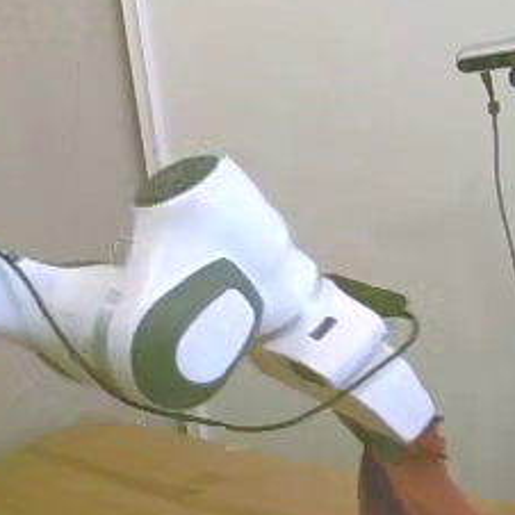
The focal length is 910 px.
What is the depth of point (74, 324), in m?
0.661
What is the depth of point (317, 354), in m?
0.658
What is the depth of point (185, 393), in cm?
61.0
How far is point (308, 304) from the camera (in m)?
0.673
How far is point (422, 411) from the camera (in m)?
0.677
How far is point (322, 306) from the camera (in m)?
0.681
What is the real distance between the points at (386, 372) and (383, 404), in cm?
2.3
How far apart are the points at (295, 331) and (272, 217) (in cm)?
8.7
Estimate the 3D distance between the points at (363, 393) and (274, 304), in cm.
9.1
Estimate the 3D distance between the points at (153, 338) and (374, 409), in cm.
17.6
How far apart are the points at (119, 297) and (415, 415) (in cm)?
23.6
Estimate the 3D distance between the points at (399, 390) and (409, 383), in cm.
0.9
